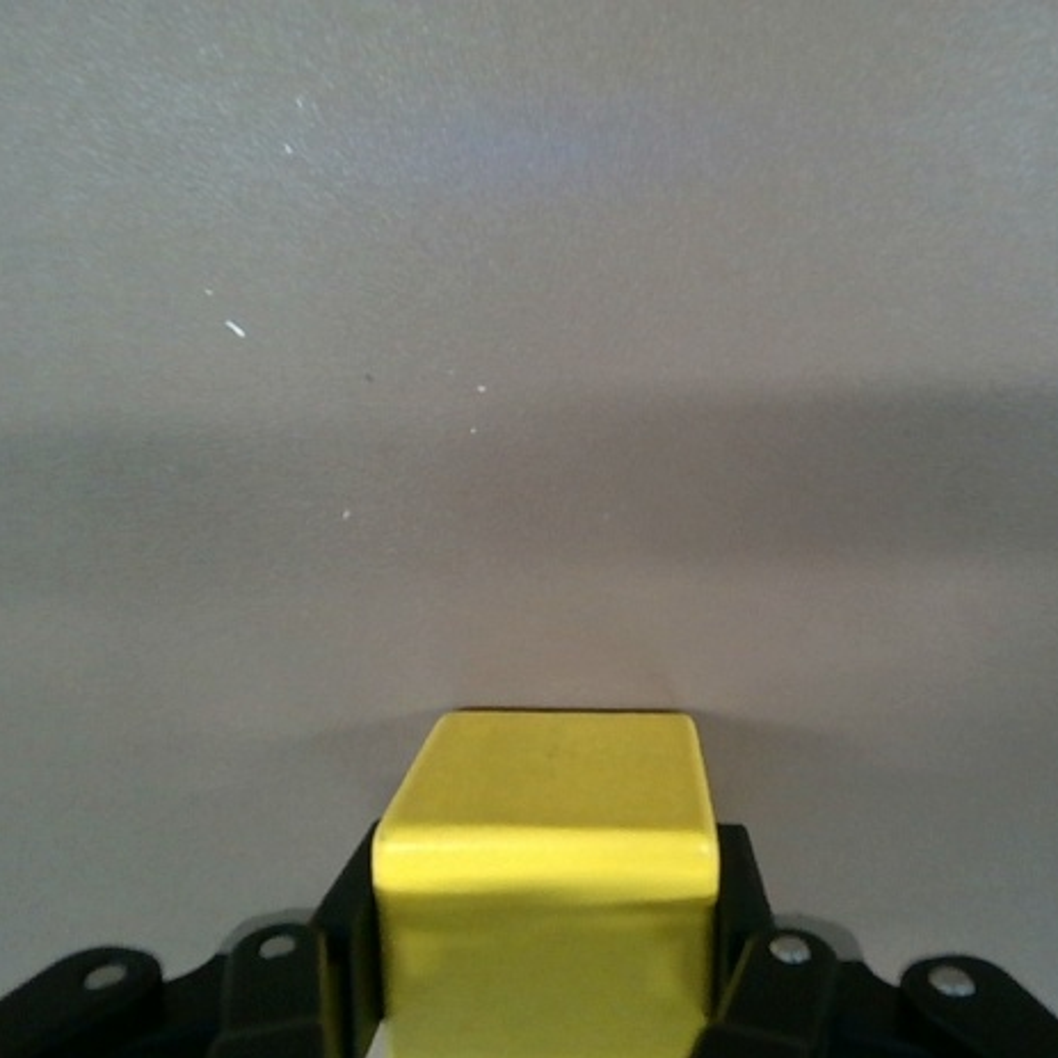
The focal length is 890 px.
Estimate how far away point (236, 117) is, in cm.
14.4
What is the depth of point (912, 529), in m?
0.162
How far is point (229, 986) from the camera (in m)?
0.107
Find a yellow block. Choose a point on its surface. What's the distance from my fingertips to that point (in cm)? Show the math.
Where the fingertips would meet: at (564, 874), depth ≈ 16.4 cm
Yellow block: at (549, 839), depth ≈ 13.4 cm
Forward = object depth - fingertip depth = 13.4 - 16.4 = -3.0 cm
Right of the fingertips ≈ 0.0 cm
Down from the fingertips ≈ -1.6 cm
Total distance = sqrt(forward^2 + right^2 + down^2) = sqrt((-3.0)^2 + 0.0^2 + (-1.6)^2) = 3.4 cm
